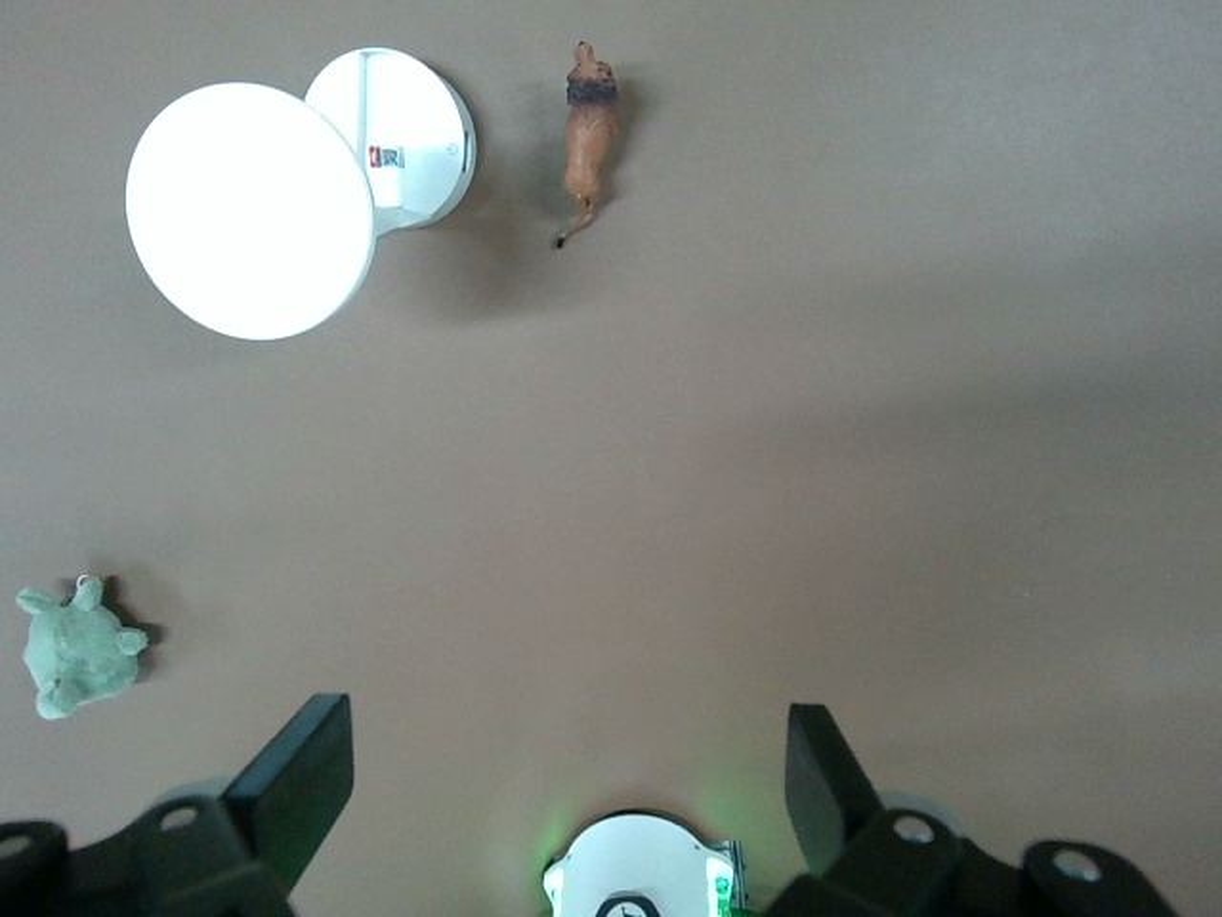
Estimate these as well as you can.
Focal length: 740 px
Measured across, the lamp comes to 10.3cm.
Out of the lamp and the orange-brown plush toy, the one further from the camera is the orange-brown plush toy.
